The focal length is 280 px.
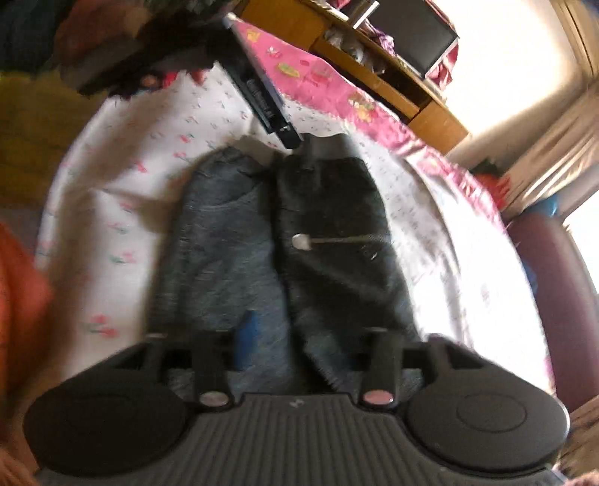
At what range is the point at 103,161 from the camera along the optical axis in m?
0.19

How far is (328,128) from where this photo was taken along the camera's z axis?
1.493 feet

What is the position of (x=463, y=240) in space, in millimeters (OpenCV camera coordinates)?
(351, -23, 515)

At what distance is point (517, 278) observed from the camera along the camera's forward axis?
2.655 feet

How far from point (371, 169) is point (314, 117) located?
139 millimetres

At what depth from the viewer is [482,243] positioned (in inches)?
25.01

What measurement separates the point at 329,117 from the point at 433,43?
1382 mm

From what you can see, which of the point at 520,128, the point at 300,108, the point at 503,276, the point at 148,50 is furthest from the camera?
the point at 520,128

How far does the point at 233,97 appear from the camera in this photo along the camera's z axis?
346 mm

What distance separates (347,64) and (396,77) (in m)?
0.31

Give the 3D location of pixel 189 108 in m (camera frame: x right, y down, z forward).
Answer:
(-0.129, -0.169, 0.278)

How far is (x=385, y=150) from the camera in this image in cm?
55.0

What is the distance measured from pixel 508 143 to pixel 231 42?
2.68 m

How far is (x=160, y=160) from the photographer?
22.1 cm

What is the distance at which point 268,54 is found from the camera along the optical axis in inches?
20.69

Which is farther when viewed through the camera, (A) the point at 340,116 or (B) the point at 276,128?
(A) the point at 340,116

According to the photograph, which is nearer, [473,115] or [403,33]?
[403,33]

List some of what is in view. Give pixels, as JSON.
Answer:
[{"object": "orange cloth", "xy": [18, 299]}, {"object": "pants", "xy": [284, 239]}]
